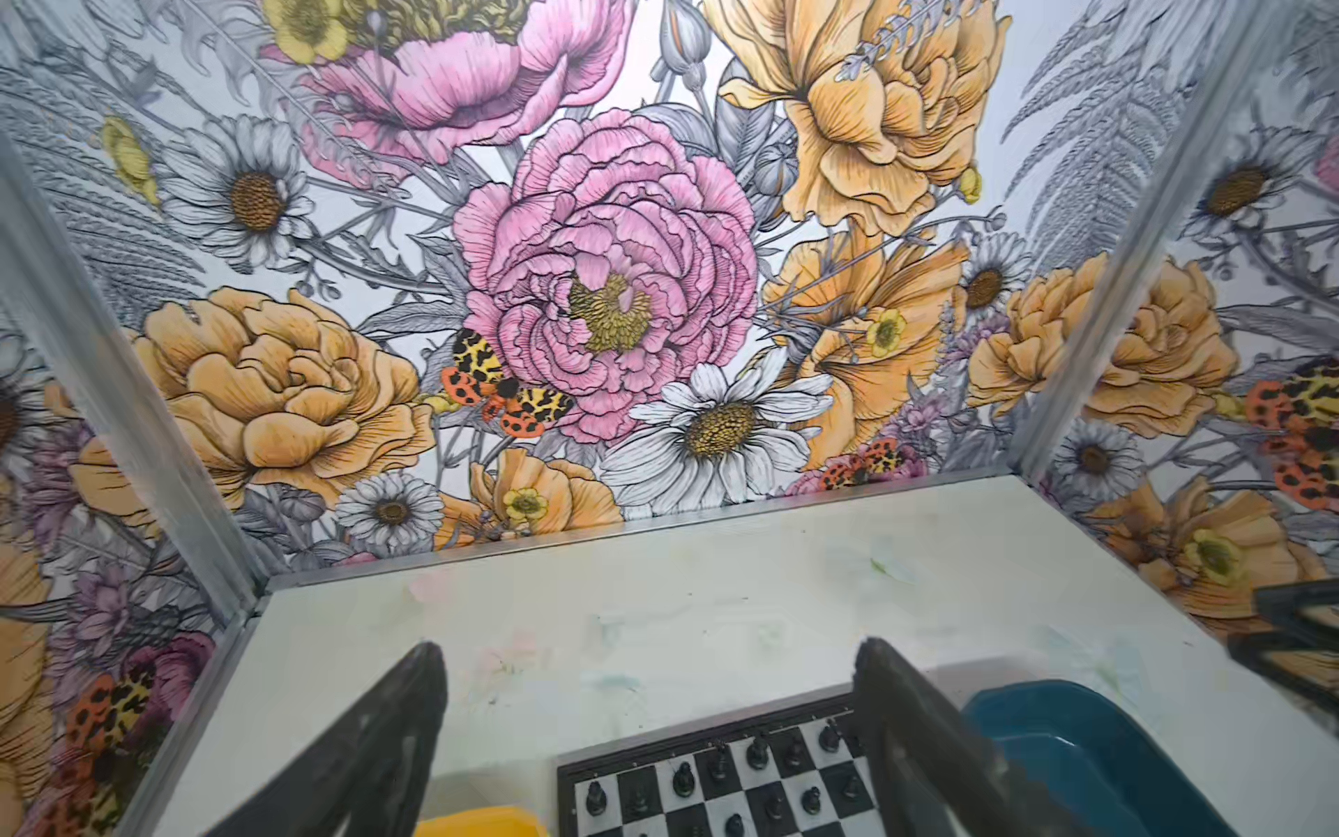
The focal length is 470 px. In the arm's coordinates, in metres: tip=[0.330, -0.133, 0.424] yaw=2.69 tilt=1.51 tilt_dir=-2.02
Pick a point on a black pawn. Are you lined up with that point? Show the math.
Black pawn: pixel (597, 800)
Where the gripper would land if it went straight down: below the picture
Gap right in the picture ≈ -0.032 m
Gap up in the picture ≈ 0.130 m
Picture right, in the arm's axes = (cos(yaw), sin(yaw)) = (cos(2.69), sin(2.69)) = (-0.900, 0.436)
Picture up, in the arm's axes = (-sin(yaw), cos(yaw)) = (-0.436, -0.900)
Move = gap right × picture right + gap up × picture up = -0.032 × (-0.900, 0.436) + 0.130 × (-0.436, -0.900) = (-0.028, -0.131) m
Goal = tip + move = (0.330, -0.133) + (-0.028, -0.131) = (0.302, -0.264) m
Distance to move = √((-0.028)² + (-0.131)²) = 0.134 m
Lined up (within 0.02 m)? 0.134 ≥ 0.02, so no
